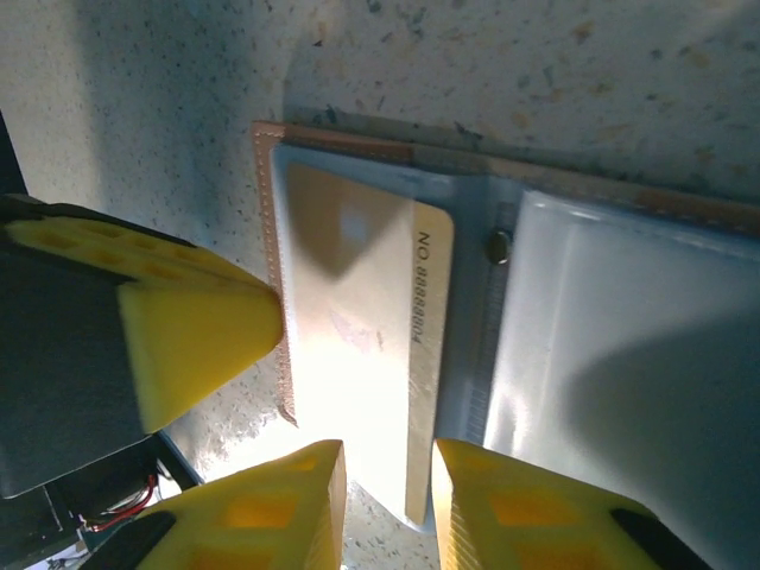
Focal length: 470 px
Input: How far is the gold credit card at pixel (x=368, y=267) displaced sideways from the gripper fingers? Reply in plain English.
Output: 4 millimeters to the left, approximately.
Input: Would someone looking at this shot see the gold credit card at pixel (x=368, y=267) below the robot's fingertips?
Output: No.
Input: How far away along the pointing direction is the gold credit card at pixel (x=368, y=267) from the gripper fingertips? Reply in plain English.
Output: It's 28 millimeters.
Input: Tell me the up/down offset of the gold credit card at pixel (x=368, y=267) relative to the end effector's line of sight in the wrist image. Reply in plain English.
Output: Target offset 30 millimeters up.
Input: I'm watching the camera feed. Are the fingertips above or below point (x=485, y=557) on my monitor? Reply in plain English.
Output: In the image, the fingertips are above point (x=485, y=557).
